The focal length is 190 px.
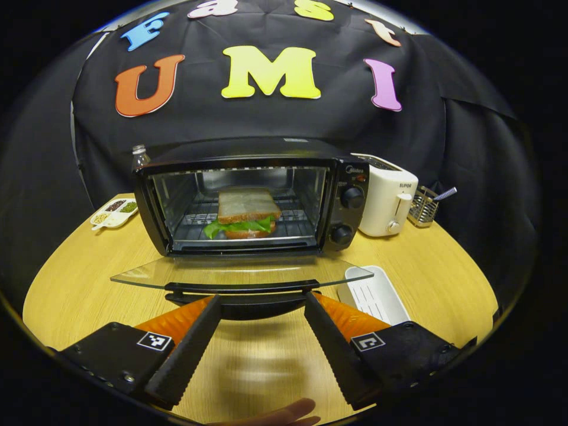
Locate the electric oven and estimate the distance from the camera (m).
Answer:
(251,204), 0.302 m

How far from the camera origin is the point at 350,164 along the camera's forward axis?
0.737 feet

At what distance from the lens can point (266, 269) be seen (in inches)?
11.02

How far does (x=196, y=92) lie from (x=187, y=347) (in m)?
0.698

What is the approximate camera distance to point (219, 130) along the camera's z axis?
532mm

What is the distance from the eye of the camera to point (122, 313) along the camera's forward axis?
16.1cm

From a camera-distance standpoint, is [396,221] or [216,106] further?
[216,106]

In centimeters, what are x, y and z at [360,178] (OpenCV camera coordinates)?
(10.2, -5.1, 23.5)

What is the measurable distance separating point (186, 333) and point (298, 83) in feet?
2.348

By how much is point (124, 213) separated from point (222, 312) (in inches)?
18.11

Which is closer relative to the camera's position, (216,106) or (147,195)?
(147,195)

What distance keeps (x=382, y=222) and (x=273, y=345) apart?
0.311 metres

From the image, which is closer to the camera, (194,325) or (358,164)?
(194,325)

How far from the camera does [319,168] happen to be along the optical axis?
23.0cm

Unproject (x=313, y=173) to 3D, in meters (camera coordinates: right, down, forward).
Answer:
(0.048, -0.071, 0.291)

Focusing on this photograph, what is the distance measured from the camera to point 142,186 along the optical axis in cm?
19.6

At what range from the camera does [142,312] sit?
0.582 feet

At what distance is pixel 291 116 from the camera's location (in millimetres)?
549
